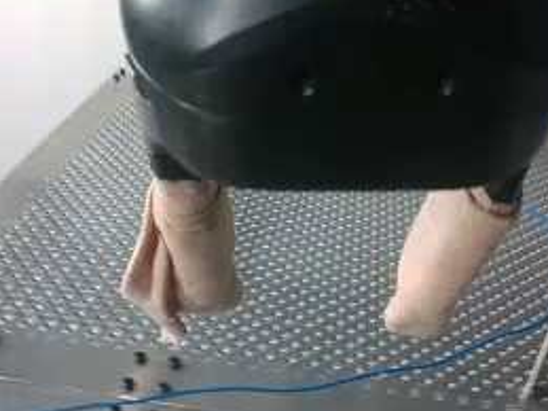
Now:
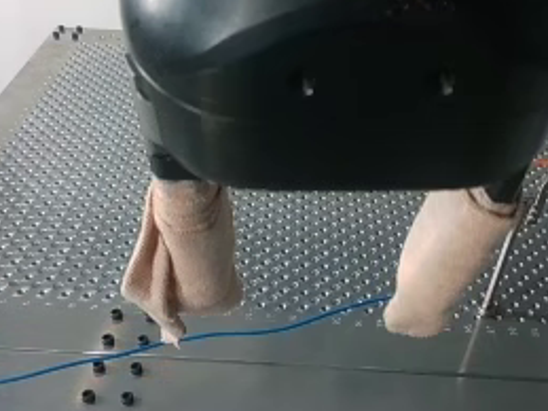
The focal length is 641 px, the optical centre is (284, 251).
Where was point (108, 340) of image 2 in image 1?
[129, 383]
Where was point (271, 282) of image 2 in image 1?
[302, 339]
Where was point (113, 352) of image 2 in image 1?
[132, 397]
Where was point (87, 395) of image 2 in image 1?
out of view
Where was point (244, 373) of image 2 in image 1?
out of view
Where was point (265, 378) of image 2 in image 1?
out of view
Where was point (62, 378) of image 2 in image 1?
out of view
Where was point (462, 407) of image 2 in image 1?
out of view
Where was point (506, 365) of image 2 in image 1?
out of view
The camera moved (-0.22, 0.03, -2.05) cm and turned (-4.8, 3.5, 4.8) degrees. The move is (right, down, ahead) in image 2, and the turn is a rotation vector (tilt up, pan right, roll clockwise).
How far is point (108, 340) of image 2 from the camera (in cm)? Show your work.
Same point in image 1: (129, 383)
Lens distortion: small
Without the rotation = (129, 383) rotated by (4.8, -3.5, -4.8) degrees = (99, 344)
Parallax in x = 99 - 108 = -9 px, too small to triangulate
Estimated depth ≈ 54.6 cm
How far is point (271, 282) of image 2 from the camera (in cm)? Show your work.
Same point in image 1: (302, 339)
Lens distortion: small
Without the rotation = (302, 339) rotated by (4.8, -3.5, -4.8) degrees = (268, 285)
Parallax in x = 268 - 271 = -3 px, too small to triangulate
Estimated depth ≈ 61.8 cm
